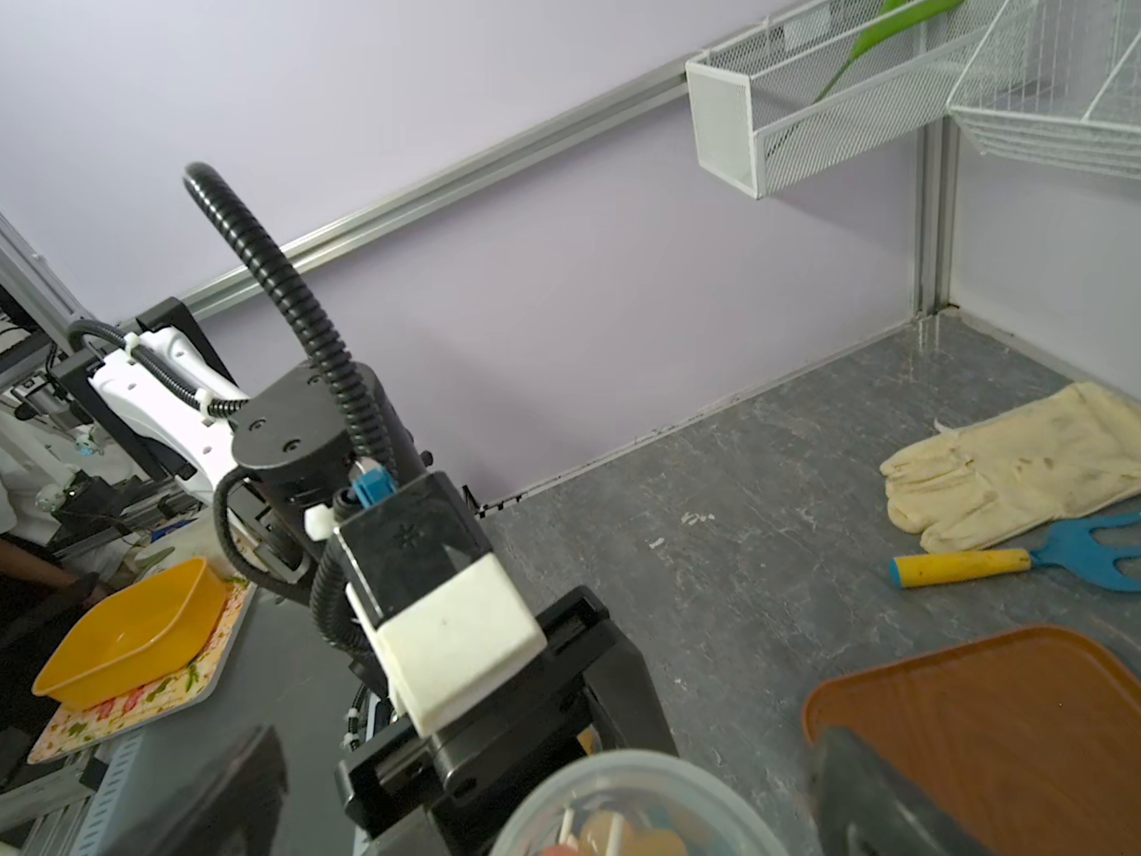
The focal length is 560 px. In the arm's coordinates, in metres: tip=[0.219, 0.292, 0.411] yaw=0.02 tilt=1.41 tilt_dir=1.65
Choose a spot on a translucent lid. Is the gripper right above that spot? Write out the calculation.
Translucent lid: at (655, 844)
Where the gripper would land: (589, 825)
Error right in the picture ≈ 0.012 m
Error up in the picture ≈ -0.003 m
Picture right, in the arm's axes = (cos(yaw), sin(yaw)) = (cos(0.02), sin(0.02)) = (1.000, 0.020)
Picture up, in the arm's axes = (-sin(yaw), cos(yaw)) = (-0.020, 1.000)
Move = error right × picture right + error up × picture up = 0.012 × (1.000, 0.020) + (-0.003) × (-0.020, 1.000) = (0.012, -0.003) m
Target = tip + move = (0.219, 0.292) + (0.012, -0.003) = (0.231, 0.289) m
Length of the move = √(0.012² + (-0.003)²) = 0.012 m
Lined up (within 0.02 m)? 0.012 < 0.02, so yes
